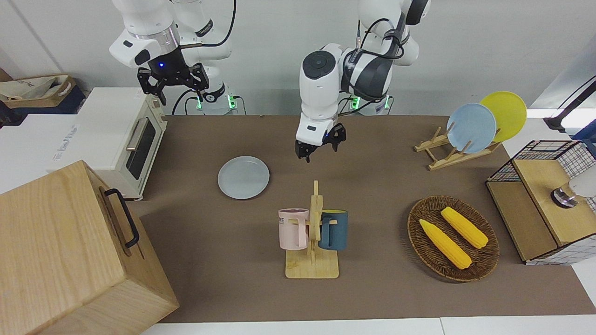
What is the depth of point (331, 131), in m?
0.75
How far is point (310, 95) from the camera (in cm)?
61.5
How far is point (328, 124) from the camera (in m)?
0.69
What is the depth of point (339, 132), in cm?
81.3
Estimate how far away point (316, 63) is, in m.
0.59
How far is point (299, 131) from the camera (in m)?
0.69
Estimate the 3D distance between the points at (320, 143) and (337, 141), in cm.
17.4
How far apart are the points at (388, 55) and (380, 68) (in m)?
0.06
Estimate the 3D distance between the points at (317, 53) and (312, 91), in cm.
7.9
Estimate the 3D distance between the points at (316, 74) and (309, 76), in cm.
1.5
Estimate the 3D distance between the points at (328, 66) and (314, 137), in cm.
16.9
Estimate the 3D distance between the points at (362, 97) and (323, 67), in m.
0.12
